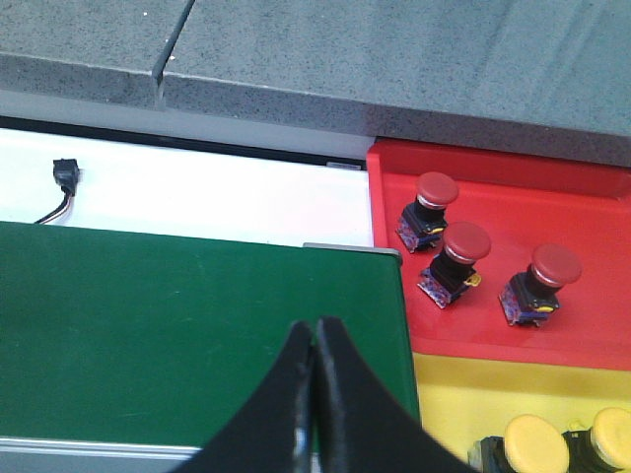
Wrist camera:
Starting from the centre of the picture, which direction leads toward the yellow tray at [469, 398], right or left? right
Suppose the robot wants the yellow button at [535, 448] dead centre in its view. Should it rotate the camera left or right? right
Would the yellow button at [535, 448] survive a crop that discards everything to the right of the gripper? no
